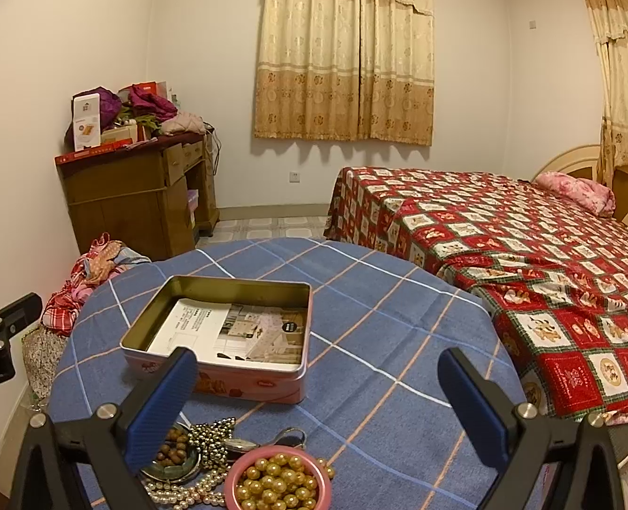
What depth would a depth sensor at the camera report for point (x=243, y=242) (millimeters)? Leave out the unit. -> 556
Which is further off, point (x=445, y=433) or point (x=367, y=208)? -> point (x=367, y=208)
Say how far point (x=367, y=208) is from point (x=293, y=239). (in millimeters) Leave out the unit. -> 606
